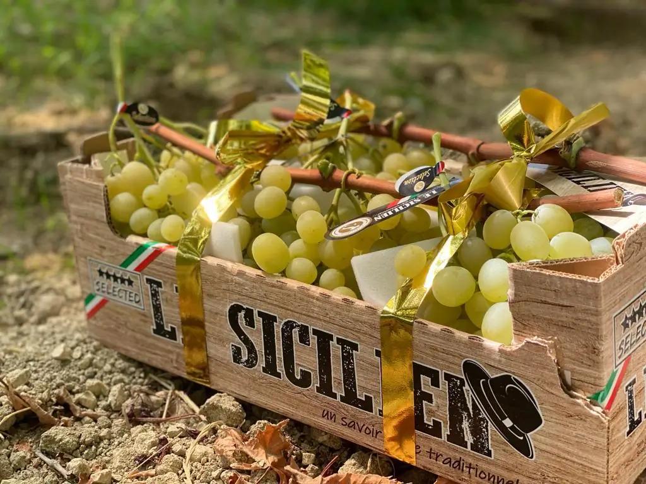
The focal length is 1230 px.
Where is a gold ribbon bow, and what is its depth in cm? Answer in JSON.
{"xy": [457, 227], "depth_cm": 65.9}
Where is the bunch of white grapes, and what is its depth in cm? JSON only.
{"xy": [487, 266], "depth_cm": 64.0}
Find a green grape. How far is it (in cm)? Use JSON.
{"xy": [438, 311], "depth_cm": 65.7}
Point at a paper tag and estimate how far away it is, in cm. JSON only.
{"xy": [385, 213], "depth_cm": 66.2}
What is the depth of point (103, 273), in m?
0.80
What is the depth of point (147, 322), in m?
0.78
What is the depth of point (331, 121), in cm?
80.5
